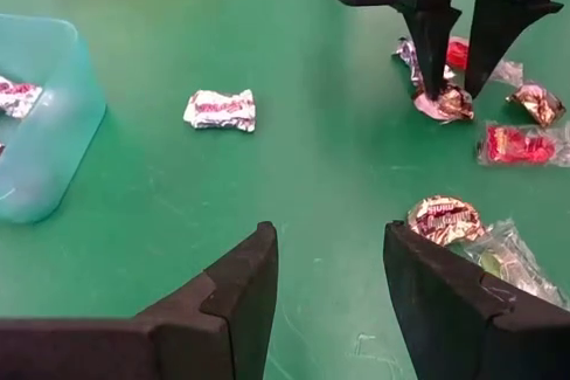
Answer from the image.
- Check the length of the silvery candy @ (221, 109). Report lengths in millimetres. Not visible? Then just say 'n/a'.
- 53 millimeters.
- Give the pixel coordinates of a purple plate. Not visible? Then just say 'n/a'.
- n/a
